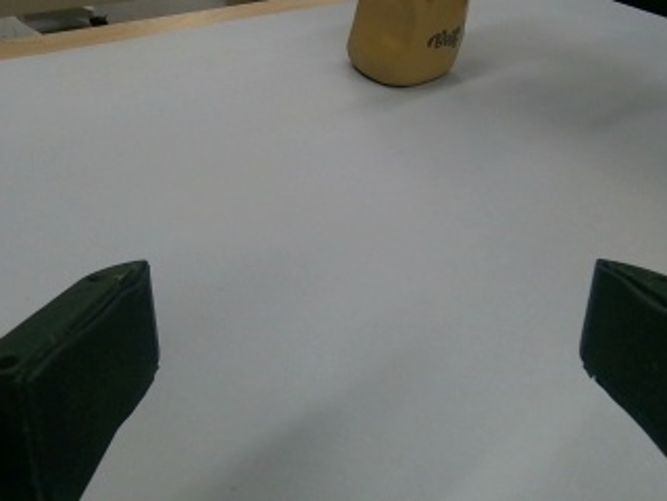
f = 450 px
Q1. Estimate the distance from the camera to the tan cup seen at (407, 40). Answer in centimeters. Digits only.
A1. 30.3

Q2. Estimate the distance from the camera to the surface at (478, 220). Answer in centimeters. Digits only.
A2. 22.9

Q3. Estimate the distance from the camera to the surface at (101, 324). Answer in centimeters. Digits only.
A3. 7.0

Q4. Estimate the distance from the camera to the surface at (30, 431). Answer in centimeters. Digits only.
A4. 5.6

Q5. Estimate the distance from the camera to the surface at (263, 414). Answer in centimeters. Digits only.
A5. 14.7

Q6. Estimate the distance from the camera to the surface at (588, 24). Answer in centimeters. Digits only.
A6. 47.3

